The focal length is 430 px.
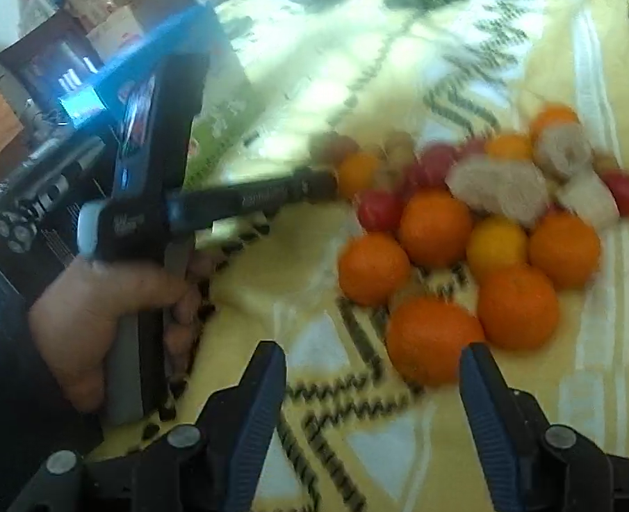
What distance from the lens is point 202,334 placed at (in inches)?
10.36

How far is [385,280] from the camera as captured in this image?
0.226 metres

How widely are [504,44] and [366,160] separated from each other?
248 mm

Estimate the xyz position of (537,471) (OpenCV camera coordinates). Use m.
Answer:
(0.040, 0.041, 0.064)

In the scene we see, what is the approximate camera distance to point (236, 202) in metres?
0.220

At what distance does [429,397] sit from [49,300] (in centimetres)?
20.5

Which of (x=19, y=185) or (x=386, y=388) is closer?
(x=386, y=388)

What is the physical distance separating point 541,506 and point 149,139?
0.218 meters

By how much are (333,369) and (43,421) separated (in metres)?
0.171

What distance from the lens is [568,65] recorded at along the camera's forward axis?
1.044 feet

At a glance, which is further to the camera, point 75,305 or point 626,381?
point 75,305

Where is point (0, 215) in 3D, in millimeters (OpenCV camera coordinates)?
(-240, -29, 259)

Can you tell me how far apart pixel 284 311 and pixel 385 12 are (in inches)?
21.88

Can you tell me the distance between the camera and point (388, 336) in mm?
198

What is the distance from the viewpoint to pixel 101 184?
0.333 metres

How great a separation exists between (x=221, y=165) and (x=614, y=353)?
38.0 centimetres

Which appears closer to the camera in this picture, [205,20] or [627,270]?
[627,270]

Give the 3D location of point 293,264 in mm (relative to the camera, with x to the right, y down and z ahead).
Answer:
(-14, 6, 282)

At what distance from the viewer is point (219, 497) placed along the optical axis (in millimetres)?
67

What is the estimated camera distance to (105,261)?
19.8 centimetres

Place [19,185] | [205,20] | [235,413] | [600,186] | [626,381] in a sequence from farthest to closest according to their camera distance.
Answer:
[205,20]
[19,185]
[600,186]
[626,381]
[235,413]

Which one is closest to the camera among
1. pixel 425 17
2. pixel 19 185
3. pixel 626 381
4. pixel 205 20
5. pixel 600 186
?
pixel 626 381

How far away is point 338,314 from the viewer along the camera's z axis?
0.236 meters
